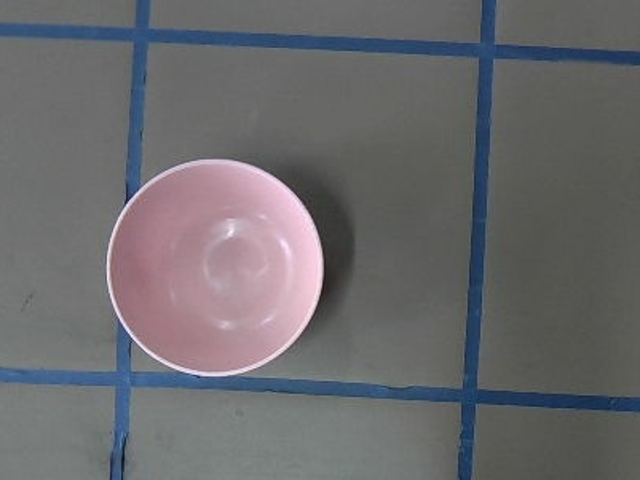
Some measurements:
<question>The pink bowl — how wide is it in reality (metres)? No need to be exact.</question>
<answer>0.13</answer>
